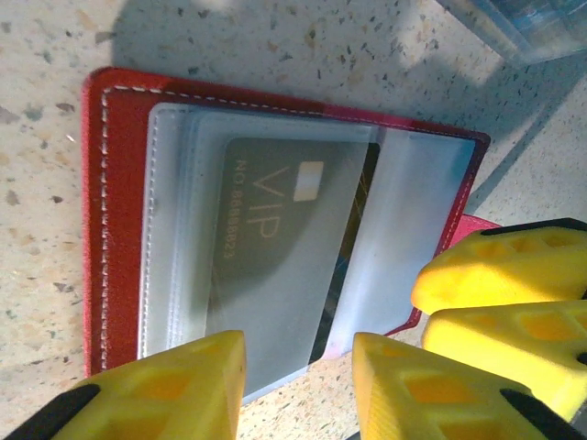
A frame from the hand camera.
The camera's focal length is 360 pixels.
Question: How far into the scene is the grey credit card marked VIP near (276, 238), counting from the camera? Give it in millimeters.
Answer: 97

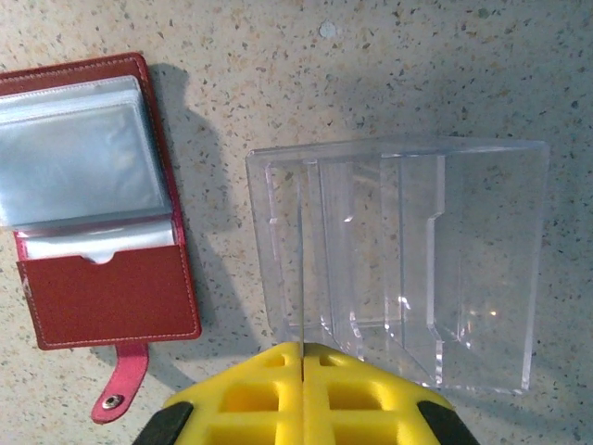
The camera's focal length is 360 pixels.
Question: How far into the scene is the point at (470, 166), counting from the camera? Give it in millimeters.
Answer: 184

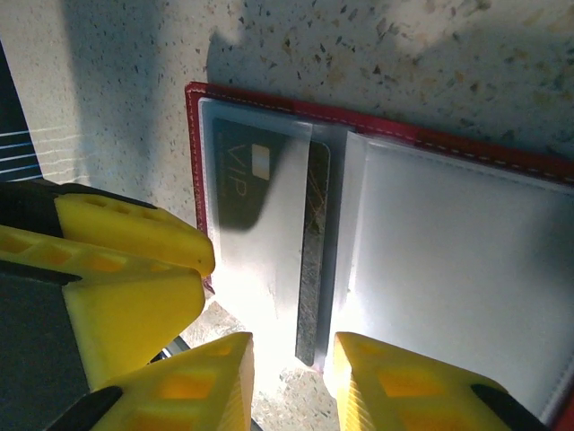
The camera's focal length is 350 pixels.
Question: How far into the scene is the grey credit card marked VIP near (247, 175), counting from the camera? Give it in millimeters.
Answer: 123

